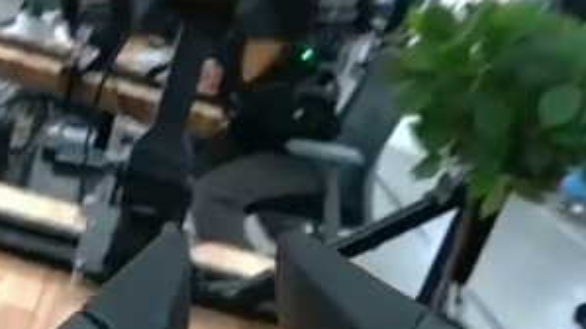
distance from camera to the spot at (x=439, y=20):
56.8 centimeters
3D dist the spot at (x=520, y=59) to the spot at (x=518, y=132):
6.1 centimeters
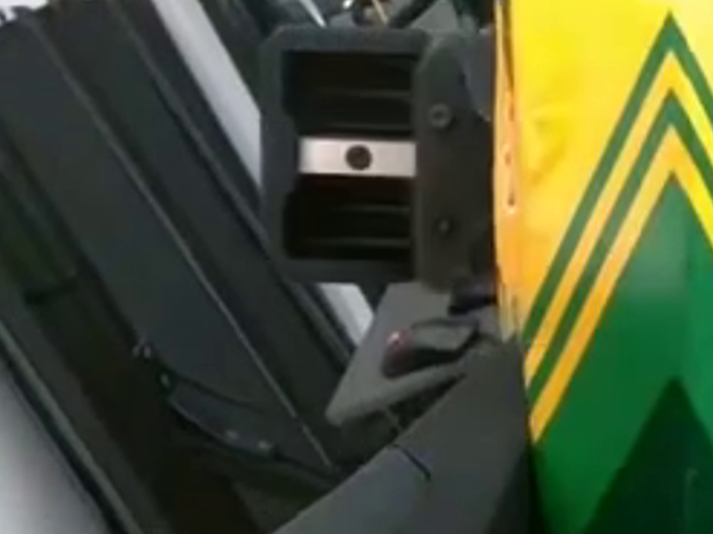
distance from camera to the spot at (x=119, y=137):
327.1 centimeters
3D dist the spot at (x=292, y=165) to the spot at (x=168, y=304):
303.3 centimeters
